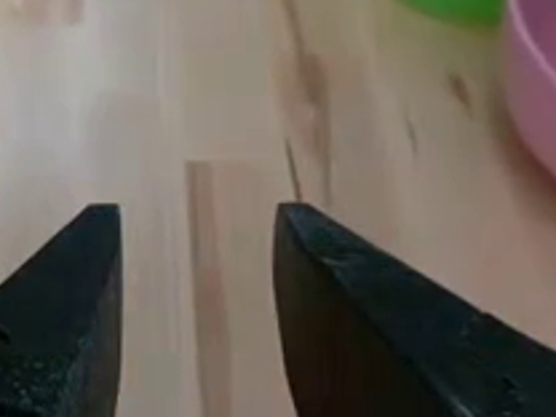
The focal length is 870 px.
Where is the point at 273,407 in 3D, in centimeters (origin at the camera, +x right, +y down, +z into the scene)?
(-0.3, 6.7, 30.8)

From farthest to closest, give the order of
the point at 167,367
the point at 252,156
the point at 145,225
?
the point at 252,156
the point at 145,225
the point at 167,367

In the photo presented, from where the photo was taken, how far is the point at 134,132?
1.194ft

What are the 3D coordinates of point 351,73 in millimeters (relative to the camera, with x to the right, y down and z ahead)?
(32, -62, 405)

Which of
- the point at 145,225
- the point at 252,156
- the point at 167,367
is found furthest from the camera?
the point at 252,156

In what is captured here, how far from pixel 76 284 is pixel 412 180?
304 millimetres

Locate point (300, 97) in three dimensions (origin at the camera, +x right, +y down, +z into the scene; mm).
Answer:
(9, -49, 391)

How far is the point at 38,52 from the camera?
38.0 centimetres

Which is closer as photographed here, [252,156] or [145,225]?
[145,225]

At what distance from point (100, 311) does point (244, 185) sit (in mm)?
281

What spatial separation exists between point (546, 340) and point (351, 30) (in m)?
0.165

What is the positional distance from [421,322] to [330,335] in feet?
0.043

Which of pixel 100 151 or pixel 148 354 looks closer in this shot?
pixel 148 354

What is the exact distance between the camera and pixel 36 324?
7.2 cm

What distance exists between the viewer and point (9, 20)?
0.388 m

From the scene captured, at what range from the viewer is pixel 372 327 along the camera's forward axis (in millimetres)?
79

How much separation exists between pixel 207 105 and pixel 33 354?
0.317 m

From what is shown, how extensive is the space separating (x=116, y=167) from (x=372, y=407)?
0.283 m

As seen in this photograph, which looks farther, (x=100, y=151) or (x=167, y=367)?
(x=100, y=151)

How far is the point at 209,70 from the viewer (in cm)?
39.1

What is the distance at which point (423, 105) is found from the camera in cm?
40.1

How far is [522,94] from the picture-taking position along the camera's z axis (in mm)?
343

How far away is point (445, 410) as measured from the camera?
2.70 inches
